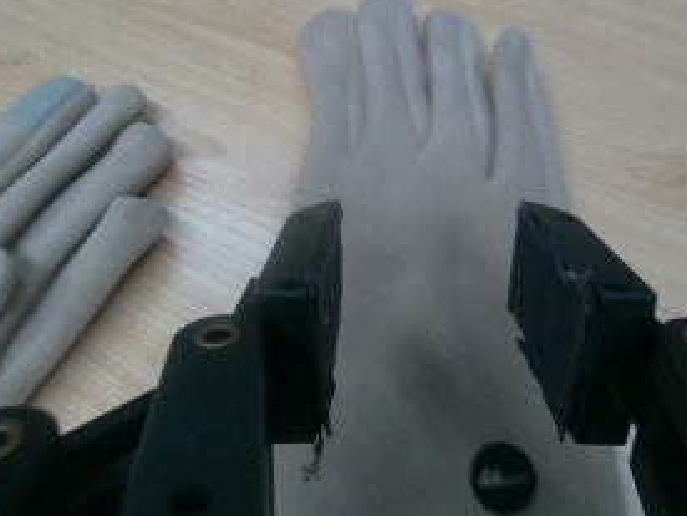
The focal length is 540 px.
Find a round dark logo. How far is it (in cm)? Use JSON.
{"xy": [501, 467], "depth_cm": 12.1}
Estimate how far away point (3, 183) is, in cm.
15.3
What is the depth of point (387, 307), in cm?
13.8
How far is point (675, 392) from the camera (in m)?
0.063
